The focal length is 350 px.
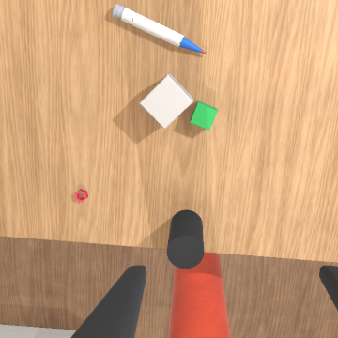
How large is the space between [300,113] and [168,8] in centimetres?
17.7

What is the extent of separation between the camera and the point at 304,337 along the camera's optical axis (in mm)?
1549

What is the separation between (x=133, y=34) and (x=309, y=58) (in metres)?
0.184

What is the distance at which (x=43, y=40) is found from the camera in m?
0.375

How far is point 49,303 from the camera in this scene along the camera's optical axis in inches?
62.11

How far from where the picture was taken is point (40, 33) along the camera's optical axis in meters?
0.373

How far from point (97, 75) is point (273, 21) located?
0.191 metres

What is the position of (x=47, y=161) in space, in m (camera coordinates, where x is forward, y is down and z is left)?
(0.414, -0.009, 0.139)

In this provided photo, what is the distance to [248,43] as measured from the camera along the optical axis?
36.2cm

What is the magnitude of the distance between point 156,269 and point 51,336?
1.817 ft

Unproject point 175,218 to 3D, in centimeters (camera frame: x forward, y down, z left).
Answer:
(41.0, 5.7, -0.7)

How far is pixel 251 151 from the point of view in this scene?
0.394 m

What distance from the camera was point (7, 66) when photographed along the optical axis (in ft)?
1.265

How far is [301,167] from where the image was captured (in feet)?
1.299

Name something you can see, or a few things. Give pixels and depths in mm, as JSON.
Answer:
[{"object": "marker", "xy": [154, 28], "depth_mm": 352}, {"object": "block", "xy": [203, 116], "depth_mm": 364}, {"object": "nut", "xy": [80, 198], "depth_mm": 421}, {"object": "cylinder", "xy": [186, 239], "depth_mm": 359}]
